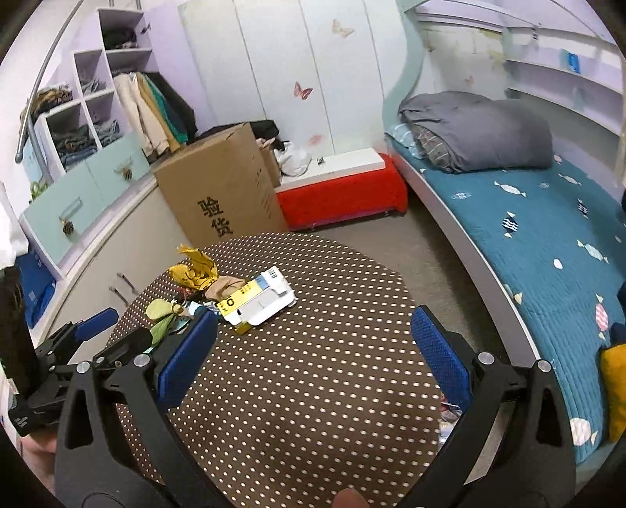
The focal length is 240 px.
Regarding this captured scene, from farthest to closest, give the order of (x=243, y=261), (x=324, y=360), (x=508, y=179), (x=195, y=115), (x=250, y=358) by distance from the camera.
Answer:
(x=195, y=115) > (x=508, y=179) > (x=243, y=261) > (x=250, y=358) > (x=324, y=360)

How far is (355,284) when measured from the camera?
318 mm

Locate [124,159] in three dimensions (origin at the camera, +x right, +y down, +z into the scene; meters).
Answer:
(-0.893, -0.381, 0.818)

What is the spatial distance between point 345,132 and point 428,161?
64.0cm

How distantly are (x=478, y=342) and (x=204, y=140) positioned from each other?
1562mm

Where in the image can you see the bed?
(548, 242)

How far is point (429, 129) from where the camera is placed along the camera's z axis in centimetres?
100.8

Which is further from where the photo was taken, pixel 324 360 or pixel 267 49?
pixel 267 49

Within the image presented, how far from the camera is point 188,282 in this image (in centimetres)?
33.9

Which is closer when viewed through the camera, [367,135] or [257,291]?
[257,291]

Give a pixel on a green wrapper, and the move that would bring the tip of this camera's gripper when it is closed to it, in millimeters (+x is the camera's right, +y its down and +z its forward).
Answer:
(160,313), offset (-235, 75, 172)

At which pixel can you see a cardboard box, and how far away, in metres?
[223, 195], 1.011 metres

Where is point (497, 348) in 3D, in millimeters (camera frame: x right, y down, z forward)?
(750, 446, 703)

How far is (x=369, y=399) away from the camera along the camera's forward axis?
196 mm

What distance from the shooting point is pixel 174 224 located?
106.4 cm

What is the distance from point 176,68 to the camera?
107.6 cm

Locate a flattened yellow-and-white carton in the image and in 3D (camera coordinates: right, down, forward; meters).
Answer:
[260, 299], at (-0.068, 0.074, 0.292)

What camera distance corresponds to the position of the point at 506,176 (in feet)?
2.899

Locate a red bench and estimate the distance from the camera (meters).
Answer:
(340, 195), 1.431 meters

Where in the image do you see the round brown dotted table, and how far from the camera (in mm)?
(313,371), 234 mm

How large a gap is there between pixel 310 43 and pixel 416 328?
163.5 cm

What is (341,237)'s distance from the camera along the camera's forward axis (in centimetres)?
152.7

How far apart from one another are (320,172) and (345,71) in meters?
0.707
